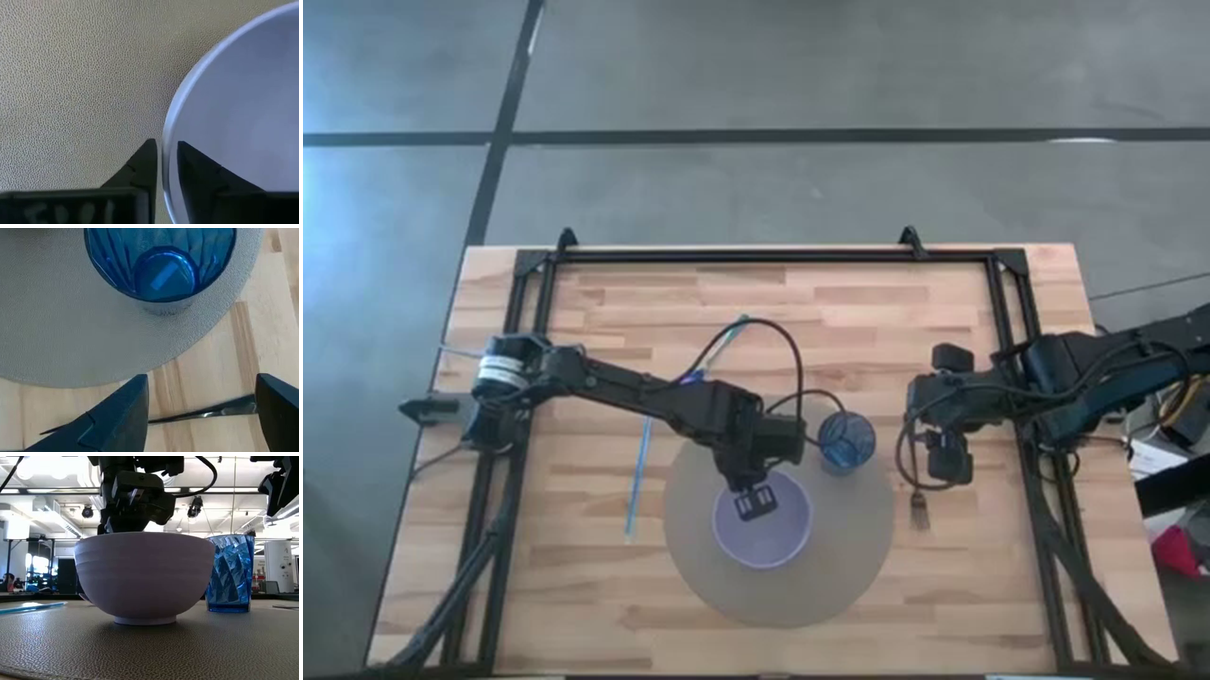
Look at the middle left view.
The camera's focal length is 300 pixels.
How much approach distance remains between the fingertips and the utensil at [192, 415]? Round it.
5 in
